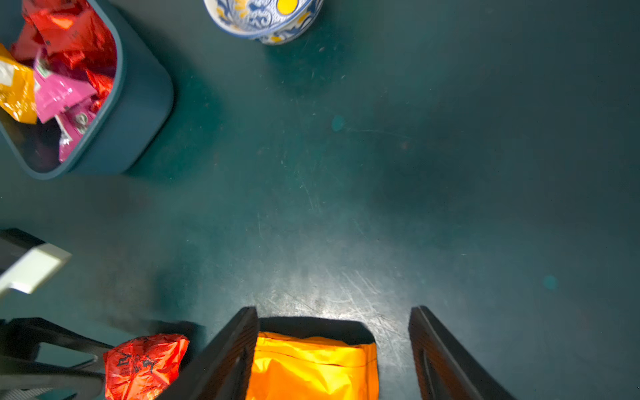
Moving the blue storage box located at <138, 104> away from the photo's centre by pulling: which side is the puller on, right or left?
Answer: Left
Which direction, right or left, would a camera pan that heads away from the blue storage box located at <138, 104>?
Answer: Right
